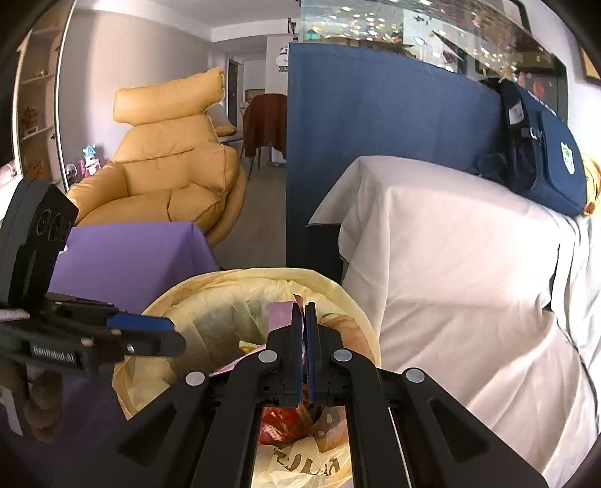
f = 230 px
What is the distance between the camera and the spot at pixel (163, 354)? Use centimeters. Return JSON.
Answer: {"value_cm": 12.4}
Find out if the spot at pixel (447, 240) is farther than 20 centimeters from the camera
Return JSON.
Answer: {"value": true}
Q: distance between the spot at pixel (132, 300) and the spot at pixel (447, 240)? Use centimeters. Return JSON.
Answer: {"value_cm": 48.6}
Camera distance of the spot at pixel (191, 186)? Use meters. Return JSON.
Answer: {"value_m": 0.713}
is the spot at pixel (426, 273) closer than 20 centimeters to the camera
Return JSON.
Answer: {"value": false}
